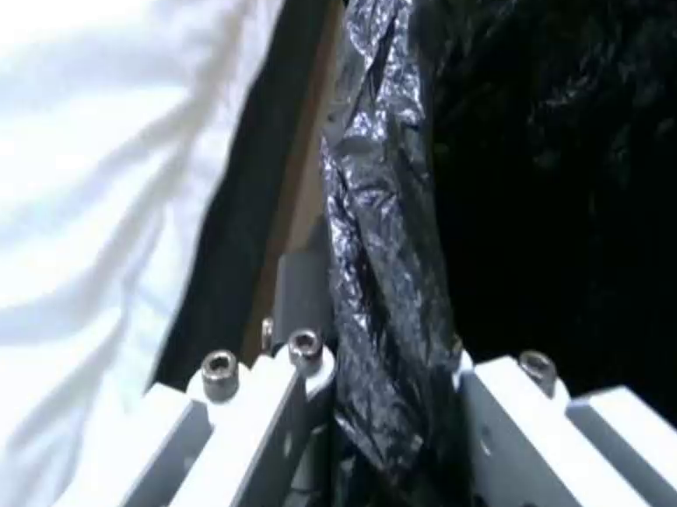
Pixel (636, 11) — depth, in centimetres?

16.2

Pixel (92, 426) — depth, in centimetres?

21.9

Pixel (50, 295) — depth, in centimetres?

20.4

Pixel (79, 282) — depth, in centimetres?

21.8

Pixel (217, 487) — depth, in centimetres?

6.4

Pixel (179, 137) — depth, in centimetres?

29.8

